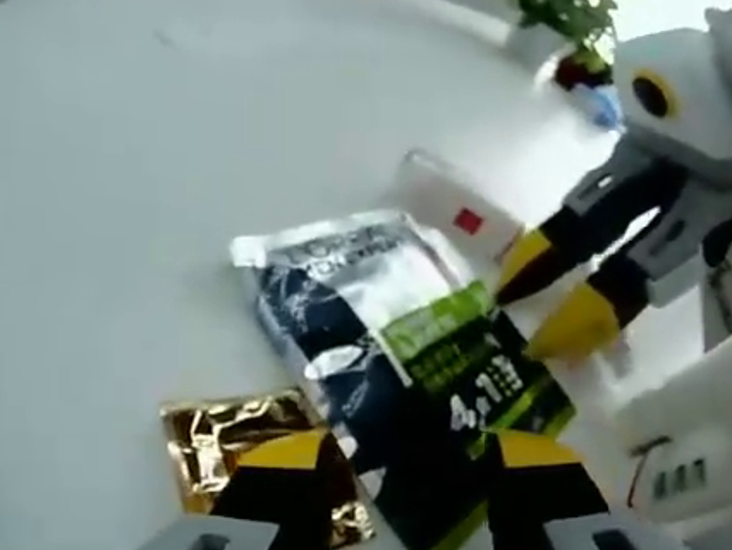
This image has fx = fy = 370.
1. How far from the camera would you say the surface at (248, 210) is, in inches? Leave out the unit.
7
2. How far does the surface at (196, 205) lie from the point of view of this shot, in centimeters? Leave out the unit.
17
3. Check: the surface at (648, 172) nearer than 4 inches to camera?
no
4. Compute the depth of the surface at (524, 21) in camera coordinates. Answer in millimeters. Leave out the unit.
660
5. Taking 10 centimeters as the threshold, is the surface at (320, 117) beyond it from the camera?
yes
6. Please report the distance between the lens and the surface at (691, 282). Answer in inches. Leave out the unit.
4
